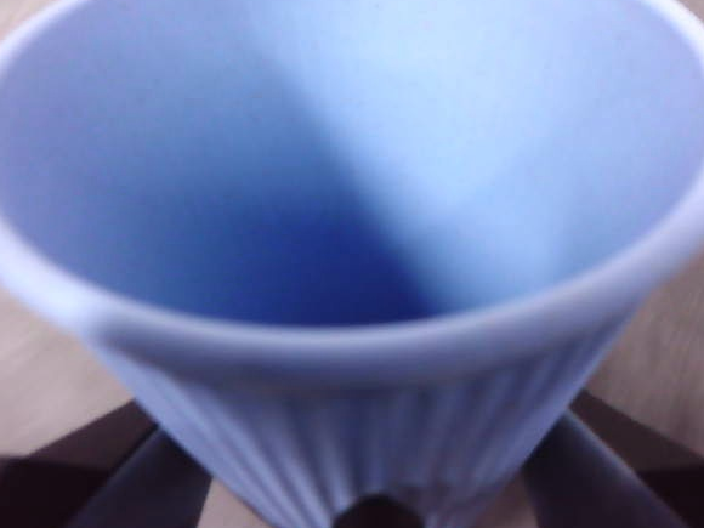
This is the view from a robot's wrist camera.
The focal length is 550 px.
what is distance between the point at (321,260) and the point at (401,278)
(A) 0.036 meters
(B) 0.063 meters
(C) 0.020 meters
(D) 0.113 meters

(C)

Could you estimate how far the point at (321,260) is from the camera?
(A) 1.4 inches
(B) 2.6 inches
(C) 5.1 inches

(C)

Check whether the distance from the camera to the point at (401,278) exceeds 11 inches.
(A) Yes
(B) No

(B)

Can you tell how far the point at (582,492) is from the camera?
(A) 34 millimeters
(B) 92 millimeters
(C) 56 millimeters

(B)

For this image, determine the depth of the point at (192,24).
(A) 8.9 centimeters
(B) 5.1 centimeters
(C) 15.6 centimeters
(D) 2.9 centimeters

(A)

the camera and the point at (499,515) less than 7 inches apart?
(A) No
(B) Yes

(B)

